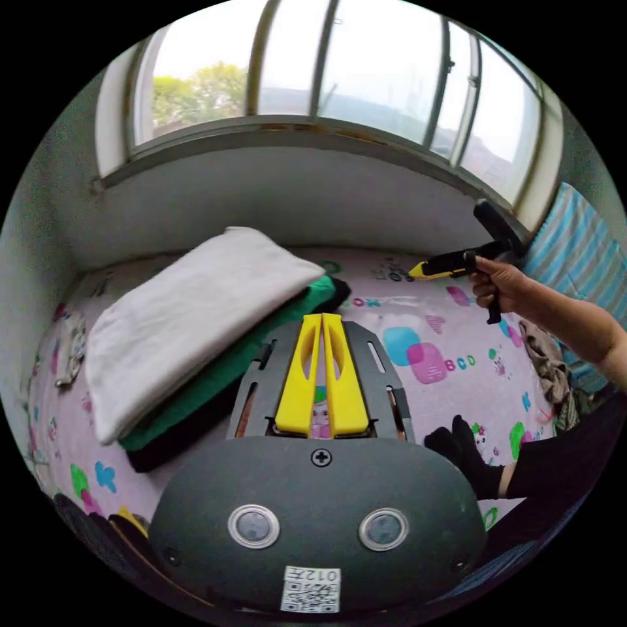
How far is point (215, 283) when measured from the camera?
25.8 centimetres

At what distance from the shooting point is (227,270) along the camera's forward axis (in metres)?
0.281

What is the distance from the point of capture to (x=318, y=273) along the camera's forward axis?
31.1 centimetres
